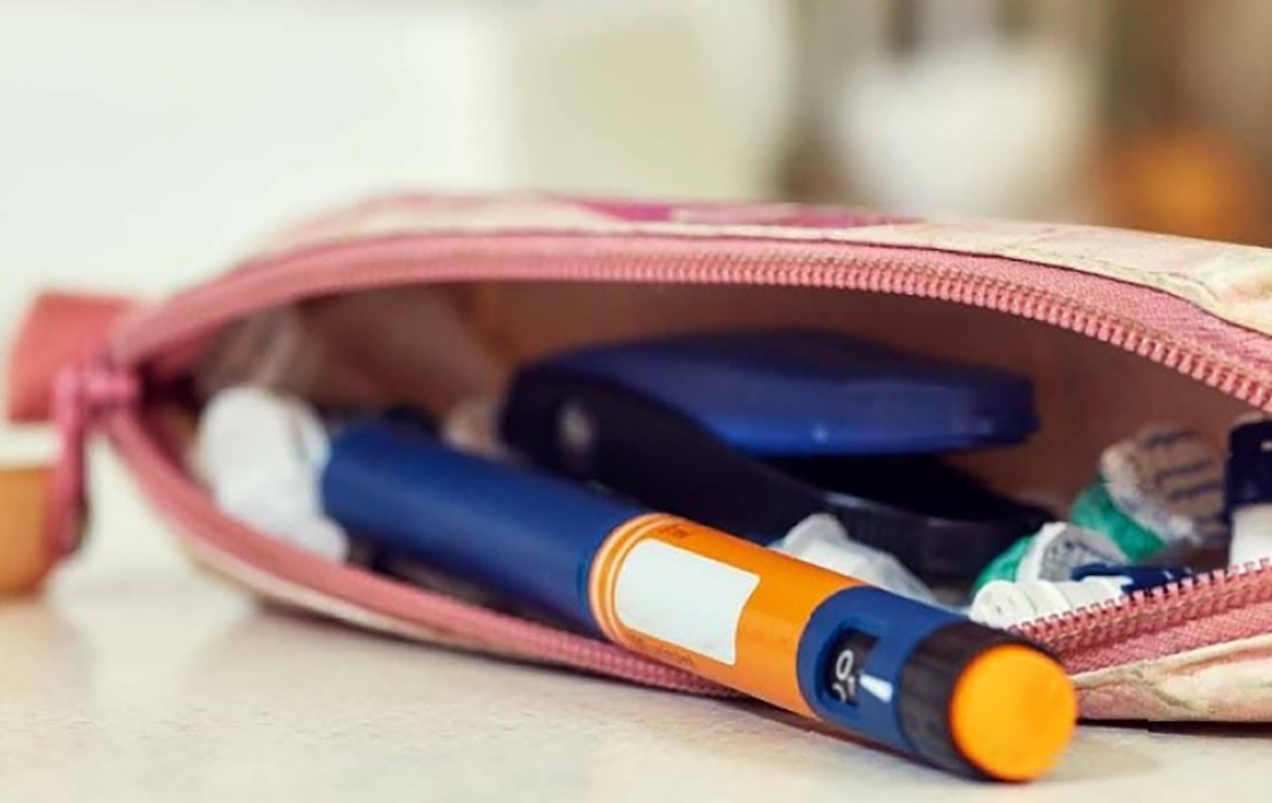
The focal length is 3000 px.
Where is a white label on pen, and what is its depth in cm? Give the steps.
Position in the image: (683, 598)
Endpoints: (619, 572), (738, 621)
Apparent span = √((738 − 619)² + (621 − 572)²) = 129 px
True span ≈ 2.1 cm
Distance = focal length × true span ÷ apparent span = 3000 × 2.1 ÷ 129 = 48.8 cm
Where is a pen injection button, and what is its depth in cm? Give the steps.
Position in the image: (986, 703)
Endpoints: (901, 671), (1071, 735)
Apparent span = √((1071 − 901)² + (735 − 671)²) = 182 px
True span ≈ 2.7 cm
Distance = focal length × true span ÷ apparent span = 3000 × 2.7 ÷ 182 = 44.5 cm
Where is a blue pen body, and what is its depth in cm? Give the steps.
Position in the image: (470, 514)
Endpoints: (328, 461), (591, 562)
Apparent span = √((591 − 328)² + (562 − 461)²) = 282 px
True span ≈ 5.3 cm
Distance = focal length × true span ÷ apparent span = 3000 × 5.3 ÷ 282 = 56.4 cm
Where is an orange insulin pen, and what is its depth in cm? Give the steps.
Position in the image: (711, 604)
Endpoints: (326, 465), (1070, 732)
Apparent span = √((1070 − 326)² + (732 − 465)²) = 790 px
True span ≈ 12.8 cm
Distance = focal length × true span ÷ apparent span = 3000 × 12.8 ÷ 790 = 48.6 cm
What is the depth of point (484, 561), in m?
0.554
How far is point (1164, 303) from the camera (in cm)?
47.2
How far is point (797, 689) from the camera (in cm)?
46.7
